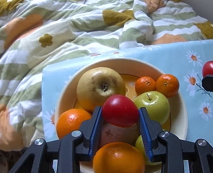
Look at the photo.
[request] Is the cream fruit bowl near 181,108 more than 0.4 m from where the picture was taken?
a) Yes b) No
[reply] b
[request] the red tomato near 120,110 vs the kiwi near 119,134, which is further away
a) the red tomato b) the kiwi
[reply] b
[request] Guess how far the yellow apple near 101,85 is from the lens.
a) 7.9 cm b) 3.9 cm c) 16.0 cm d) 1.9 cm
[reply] c
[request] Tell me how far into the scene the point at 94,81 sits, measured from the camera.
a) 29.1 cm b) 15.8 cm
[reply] b
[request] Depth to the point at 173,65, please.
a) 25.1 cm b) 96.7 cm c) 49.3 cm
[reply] a
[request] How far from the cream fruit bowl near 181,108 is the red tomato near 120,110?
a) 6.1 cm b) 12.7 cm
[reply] b
